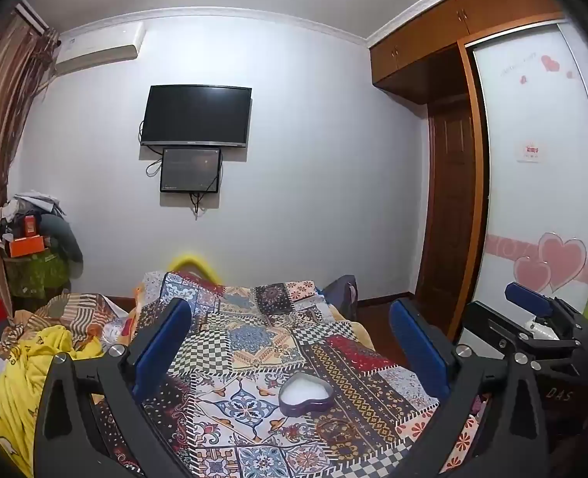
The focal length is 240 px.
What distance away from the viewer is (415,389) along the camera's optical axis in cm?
38.0

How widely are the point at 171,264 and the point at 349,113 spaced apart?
1796 millimetres

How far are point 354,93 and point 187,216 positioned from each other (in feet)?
5.450

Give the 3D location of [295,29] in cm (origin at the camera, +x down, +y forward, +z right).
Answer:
(-177.8, 144.1, 1.7)

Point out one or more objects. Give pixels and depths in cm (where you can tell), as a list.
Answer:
- TV (196, 115): 131.6 cm
- patchwork quilt (251, 339): 56.5 cm
- purple heart-shaped box (306, 397): 36.5 cm
- wardrobe (530, 176)
- cluttered stand (34, 254)

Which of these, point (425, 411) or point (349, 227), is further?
point (349, 227)

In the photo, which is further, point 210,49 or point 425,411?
point 210,49

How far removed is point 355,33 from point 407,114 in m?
0.949

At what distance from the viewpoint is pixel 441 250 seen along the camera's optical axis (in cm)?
188.1

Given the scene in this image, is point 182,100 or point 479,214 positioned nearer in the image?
point 479,214

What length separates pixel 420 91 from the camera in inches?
64.36

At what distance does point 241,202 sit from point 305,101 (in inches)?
36.04

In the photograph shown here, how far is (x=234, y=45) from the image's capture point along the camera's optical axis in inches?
52.62

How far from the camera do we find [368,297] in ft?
6.946

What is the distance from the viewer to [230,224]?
159.8 centimetres

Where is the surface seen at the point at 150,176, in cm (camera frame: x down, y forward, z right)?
(-41.7, 135.6, -96.5)

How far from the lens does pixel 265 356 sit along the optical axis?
19.93 inches

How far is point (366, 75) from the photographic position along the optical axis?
1.715m
